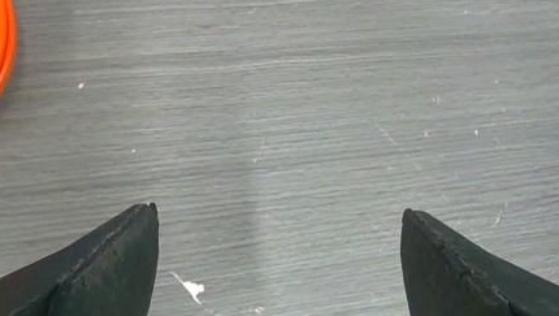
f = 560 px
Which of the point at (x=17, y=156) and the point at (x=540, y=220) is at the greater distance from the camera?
the point at (x=540, y=220)
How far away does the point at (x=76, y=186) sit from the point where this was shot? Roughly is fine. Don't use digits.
three hundred two millimetres
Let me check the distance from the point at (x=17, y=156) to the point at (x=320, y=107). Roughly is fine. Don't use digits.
one hundred sixty-nine millimetres
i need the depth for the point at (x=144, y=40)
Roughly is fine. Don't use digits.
three hundred sixteen millimetres
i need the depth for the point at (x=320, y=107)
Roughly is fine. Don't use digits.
three hundred thirty-three millimetres
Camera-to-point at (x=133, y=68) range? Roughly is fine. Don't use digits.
three hundred fourteen millimetres
